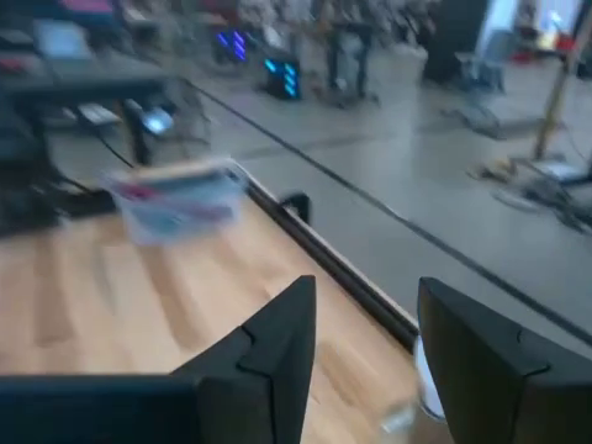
quick check: point (221, 225) or point (227, 323) closer to cam? Tell me briefly.
Answer:
point (227, 323)
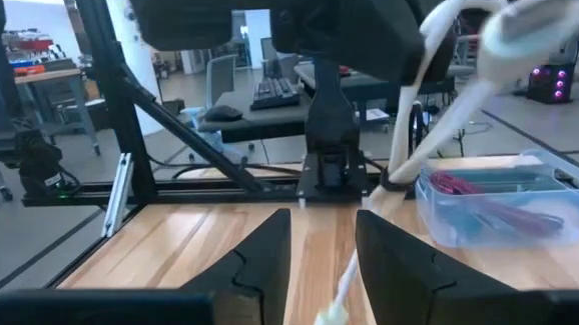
quick check: point (300, 31) or point (226, 196) closer to cam? Tell me briefly.
Answer:
point (300, 31)
